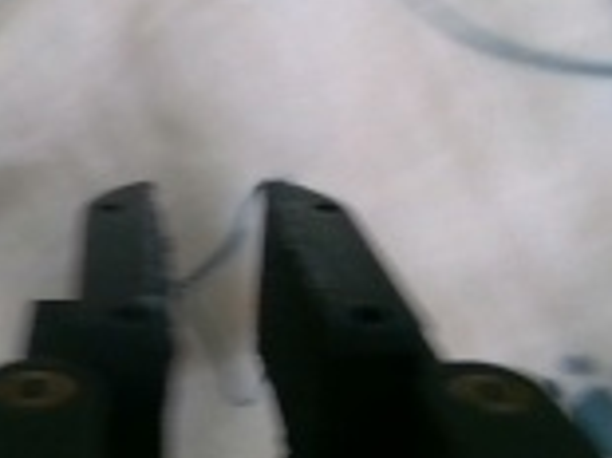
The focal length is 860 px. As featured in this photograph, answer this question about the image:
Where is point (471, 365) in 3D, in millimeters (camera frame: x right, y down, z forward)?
(14, 12, 79)

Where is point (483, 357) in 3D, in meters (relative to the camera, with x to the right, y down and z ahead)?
(0.024, 0.018, 0.126)

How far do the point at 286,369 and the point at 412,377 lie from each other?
0.02m

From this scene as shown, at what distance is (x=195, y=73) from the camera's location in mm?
117

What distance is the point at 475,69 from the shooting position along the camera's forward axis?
0.427 ft

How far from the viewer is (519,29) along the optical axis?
129mm

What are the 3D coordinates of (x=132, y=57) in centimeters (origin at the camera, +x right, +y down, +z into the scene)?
(-2.4, -2.4, 11.6)

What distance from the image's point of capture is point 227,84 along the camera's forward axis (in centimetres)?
11.9

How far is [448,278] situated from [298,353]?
1.91 inches

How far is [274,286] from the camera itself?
0.10 meters

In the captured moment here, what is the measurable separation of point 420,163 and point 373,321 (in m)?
0.05

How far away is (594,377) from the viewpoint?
13.6 cm

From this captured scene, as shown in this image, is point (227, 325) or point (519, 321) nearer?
point (227, 325)

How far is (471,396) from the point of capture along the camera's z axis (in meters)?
0.07

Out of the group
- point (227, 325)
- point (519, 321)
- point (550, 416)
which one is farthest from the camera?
point (519, 321)

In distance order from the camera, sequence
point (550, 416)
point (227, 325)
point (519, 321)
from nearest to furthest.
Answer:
point (550, 416) → point (227, 325) → point (519, 321)

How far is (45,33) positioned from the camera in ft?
0.37

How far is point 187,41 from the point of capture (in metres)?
0.12

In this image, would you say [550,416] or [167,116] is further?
[167,116]
